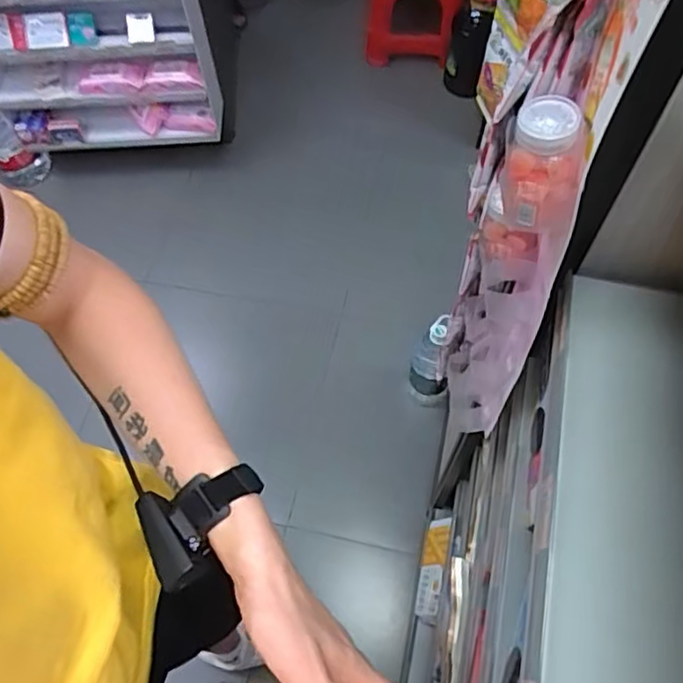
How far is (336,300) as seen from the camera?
185.9cm

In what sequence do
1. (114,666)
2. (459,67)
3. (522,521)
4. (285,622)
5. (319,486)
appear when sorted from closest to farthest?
(285,622) → (114,666) → (522,521) → (319,486) → (459,67)

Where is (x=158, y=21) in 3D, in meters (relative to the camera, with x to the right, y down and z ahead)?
(-0.436, -0.764, 1.495)

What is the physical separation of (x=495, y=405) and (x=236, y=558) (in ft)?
1.359

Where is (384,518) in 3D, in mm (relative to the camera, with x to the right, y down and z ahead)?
(106, 442, 1560)

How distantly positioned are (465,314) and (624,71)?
402 millimetres

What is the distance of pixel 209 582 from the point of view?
0.676 metres

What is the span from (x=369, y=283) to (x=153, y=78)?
2.634 ft

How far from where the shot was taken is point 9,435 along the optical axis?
34.4cm

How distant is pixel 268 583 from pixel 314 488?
4.292 feet

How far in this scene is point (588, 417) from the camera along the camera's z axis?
60.1cm

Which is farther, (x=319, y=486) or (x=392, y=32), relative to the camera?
(x=392, y=32)

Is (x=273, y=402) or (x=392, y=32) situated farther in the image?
(x=392, y=32)

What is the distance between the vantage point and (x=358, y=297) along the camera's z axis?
6.051 feet

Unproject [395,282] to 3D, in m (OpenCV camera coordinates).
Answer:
(0.158, -0.170, 1.822)

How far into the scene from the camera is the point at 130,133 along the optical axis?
1796 mm

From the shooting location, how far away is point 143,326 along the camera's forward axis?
46.5 centimetres

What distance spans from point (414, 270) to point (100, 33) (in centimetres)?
101.4

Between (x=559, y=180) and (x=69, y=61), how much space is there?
1.595 m

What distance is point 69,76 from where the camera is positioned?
1.655 m

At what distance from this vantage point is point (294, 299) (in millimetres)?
1881

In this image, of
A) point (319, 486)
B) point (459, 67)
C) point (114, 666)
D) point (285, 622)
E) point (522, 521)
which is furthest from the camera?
point (459, 67)
